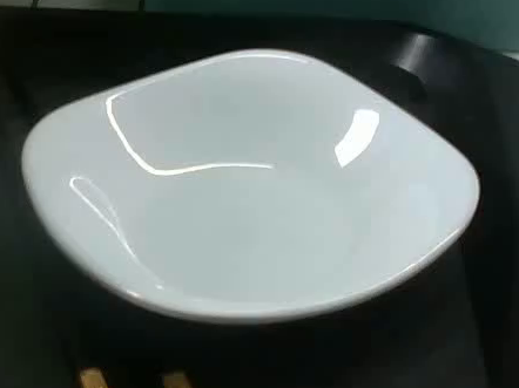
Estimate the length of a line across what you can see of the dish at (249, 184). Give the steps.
True size ≈ 13.1 cm
Edges: (56, 244), (440, 137)
Apparent size = √((440 - 56)² + (244 - 137)²) = 399 px
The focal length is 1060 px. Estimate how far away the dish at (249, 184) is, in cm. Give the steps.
Depth = focal length · true size / apparent size = 1060 · 13.1 / 399 = 34.8 cm
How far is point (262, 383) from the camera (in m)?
0.310
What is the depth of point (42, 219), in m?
0.319
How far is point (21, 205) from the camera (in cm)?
37.2
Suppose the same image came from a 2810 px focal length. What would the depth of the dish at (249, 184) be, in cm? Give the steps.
Depth = focal length · true size / apparent size = 2810 · 13.1 / 399 = 92.3 cm
